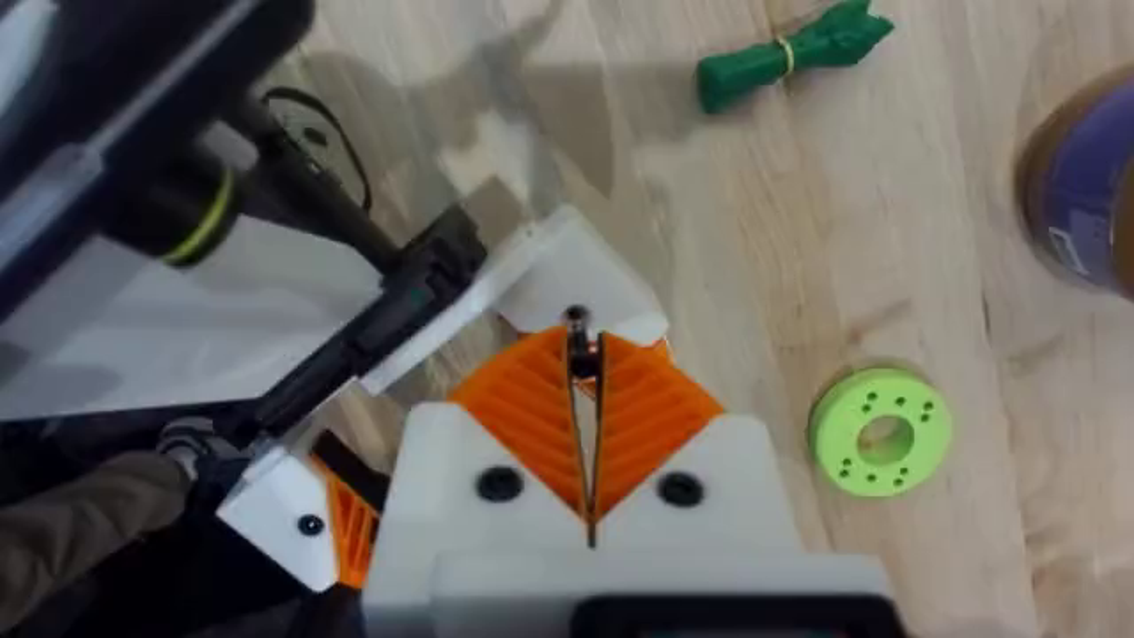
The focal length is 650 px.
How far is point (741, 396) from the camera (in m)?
0.429
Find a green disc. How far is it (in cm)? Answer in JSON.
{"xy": [879, 427], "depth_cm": 43.7}
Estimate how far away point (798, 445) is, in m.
0.442
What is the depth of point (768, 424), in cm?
43.7
